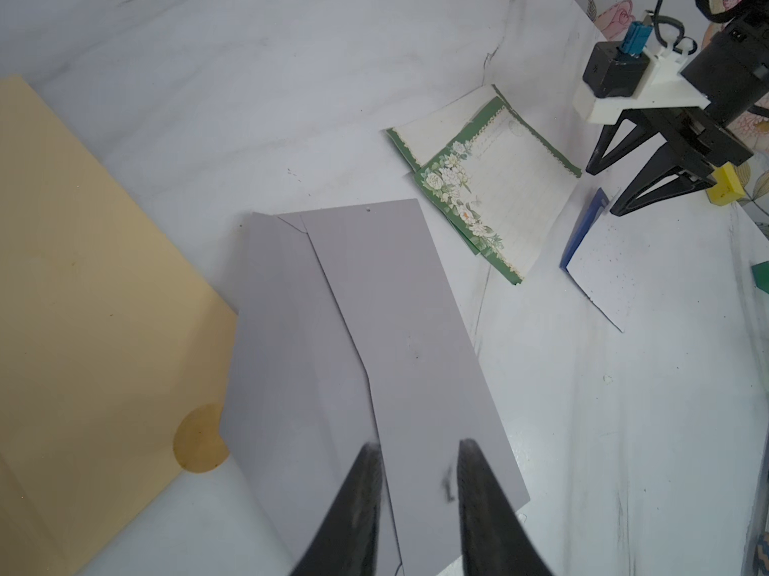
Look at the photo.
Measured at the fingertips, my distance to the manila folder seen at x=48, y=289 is 20 cm.
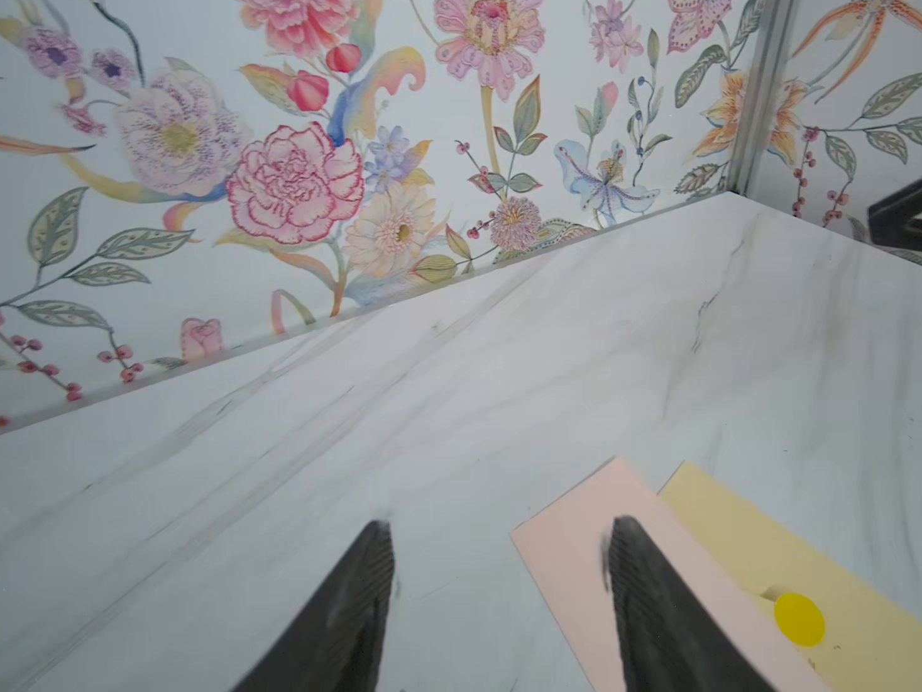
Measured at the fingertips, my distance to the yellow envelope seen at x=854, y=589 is 31 cm.
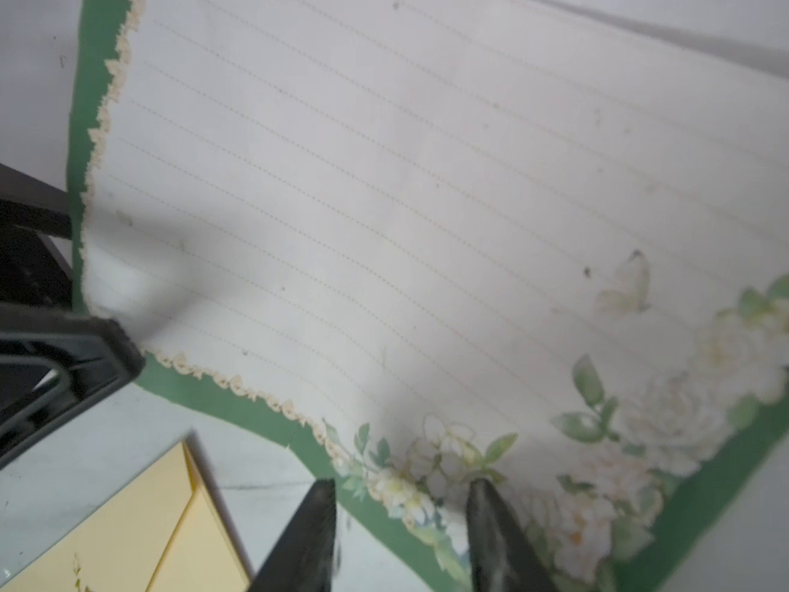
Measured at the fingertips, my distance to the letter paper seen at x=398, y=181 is 7 cm.
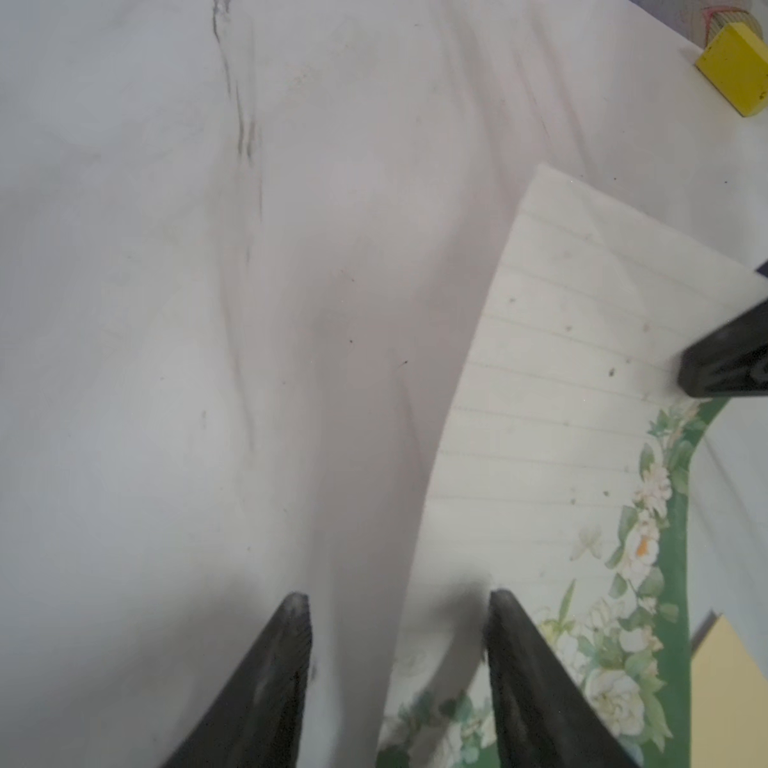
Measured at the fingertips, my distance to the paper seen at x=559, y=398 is 6 cm.
